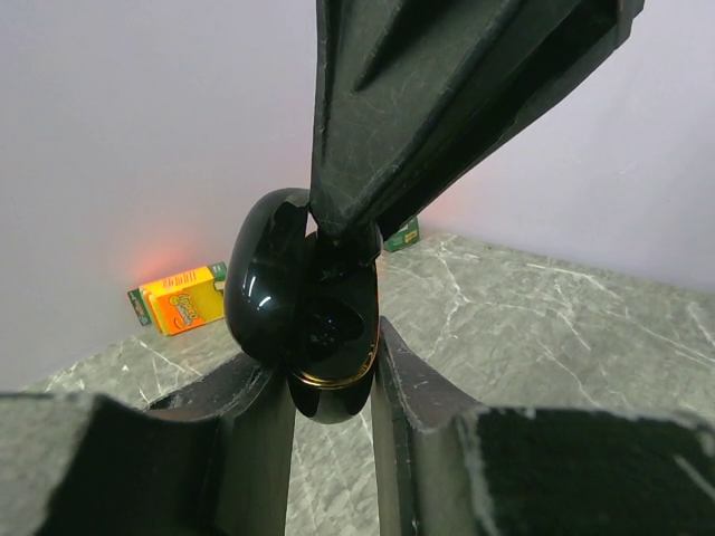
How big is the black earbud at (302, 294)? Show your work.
Actual span ≈ 5.6 cm
Edge pixels: (298, 408), (306, 190)
Apparent span = sqrt((306 - 298)^2 + (408 - 190)^2) = 218 px
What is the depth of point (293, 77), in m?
0.780
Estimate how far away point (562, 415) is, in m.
0.033
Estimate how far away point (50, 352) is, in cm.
65.9
